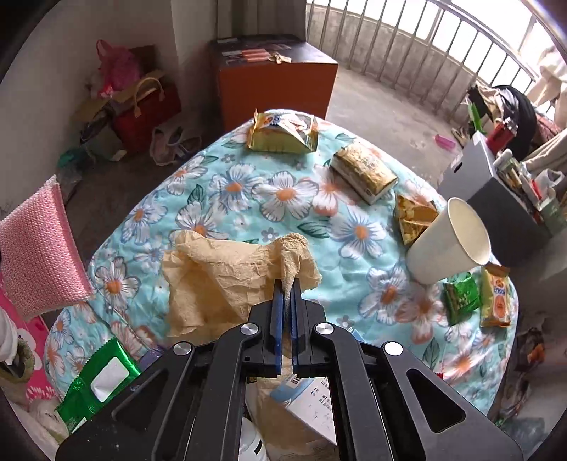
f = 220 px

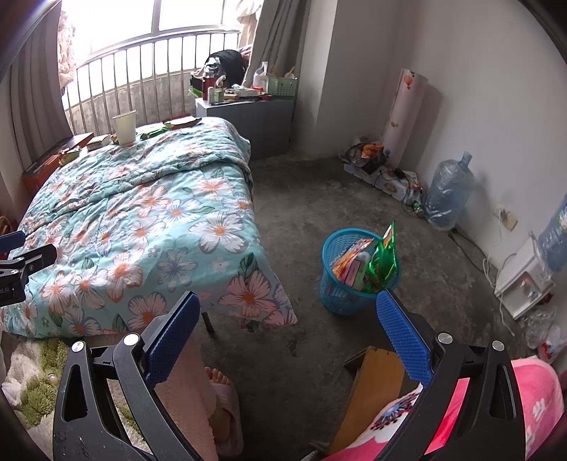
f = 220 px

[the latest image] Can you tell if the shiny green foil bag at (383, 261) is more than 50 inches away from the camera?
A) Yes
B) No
B
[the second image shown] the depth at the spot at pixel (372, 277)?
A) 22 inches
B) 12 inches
A
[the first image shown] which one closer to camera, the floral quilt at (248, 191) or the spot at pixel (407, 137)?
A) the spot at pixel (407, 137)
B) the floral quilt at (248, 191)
B
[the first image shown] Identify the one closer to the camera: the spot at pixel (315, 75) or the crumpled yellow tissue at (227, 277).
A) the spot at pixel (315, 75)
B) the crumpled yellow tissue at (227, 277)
B
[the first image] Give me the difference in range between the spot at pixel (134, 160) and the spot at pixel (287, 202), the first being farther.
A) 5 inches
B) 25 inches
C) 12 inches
B
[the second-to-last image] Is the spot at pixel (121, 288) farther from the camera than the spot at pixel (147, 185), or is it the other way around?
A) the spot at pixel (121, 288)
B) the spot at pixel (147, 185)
B
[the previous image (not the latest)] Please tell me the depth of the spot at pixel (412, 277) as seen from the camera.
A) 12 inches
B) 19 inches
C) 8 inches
C
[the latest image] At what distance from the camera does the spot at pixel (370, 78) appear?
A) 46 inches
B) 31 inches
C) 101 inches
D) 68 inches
A
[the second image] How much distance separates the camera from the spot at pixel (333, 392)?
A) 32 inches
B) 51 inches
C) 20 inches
C
